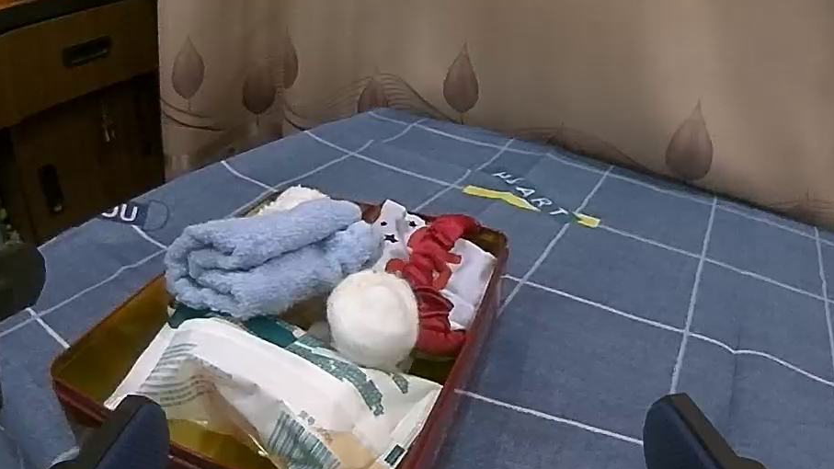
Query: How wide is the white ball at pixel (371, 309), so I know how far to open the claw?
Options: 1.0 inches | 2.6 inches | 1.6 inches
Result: 1.6 inches
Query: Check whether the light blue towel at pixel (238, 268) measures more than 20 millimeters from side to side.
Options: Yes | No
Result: Yes
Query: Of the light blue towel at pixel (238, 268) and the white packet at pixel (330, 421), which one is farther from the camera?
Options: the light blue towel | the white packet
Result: the light blue towel
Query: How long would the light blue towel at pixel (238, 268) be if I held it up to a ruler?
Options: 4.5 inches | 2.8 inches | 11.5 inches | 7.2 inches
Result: 4.5 inches
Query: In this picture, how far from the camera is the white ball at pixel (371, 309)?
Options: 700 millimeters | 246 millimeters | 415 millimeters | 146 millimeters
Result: 246 millimeters
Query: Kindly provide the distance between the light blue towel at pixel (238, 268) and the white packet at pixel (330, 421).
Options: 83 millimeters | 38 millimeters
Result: 83 millimeters
